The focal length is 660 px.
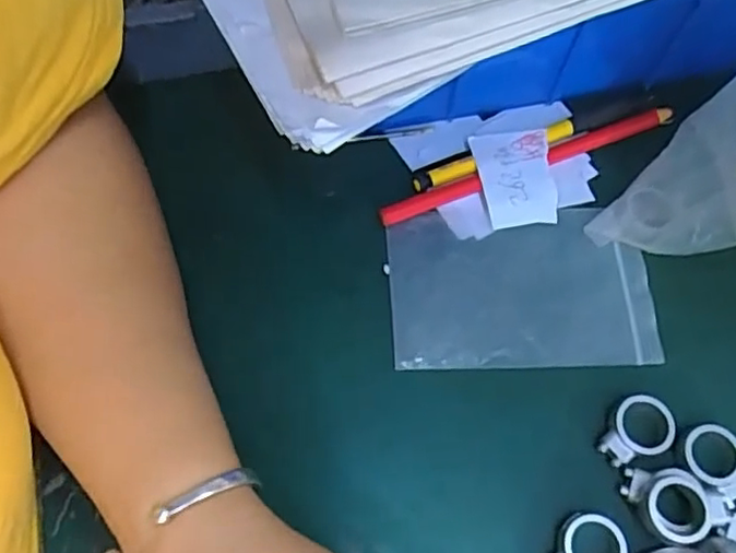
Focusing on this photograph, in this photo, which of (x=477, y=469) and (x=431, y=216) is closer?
(x=477, y=469)

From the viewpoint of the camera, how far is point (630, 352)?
30.5 centimetres

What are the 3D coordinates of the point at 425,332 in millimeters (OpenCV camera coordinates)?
(26, 26, 304)

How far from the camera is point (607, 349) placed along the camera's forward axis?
1.005 feet

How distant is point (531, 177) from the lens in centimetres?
33.0

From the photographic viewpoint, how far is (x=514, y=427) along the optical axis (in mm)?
292

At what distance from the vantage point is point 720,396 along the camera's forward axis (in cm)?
30.3

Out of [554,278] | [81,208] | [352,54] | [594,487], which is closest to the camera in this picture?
[352,54]

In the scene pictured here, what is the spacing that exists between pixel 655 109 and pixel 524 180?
0.085 meters

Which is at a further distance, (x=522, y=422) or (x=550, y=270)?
(x=550, y=270)

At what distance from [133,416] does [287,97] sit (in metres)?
0.124

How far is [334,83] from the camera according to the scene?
230 mm

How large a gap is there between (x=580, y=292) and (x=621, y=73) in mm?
116

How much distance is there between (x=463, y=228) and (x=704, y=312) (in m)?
0.120

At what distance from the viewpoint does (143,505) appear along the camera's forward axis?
0.218 m

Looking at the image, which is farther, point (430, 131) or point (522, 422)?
point (430, 131)

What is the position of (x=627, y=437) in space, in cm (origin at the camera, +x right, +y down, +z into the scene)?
(11.1, 6.9, 28.4)

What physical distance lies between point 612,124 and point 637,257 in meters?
0.074

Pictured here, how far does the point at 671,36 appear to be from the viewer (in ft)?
1.039

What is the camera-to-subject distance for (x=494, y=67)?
12.79 inches

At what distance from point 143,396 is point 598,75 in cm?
26.6

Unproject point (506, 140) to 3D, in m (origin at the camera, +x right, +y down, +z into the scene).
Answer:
(0.070, -0.069, 0.337)

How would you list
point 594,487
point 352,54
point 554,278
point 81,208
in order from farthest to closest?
point 554,278
point 594,487
point 81,208
point 352,54
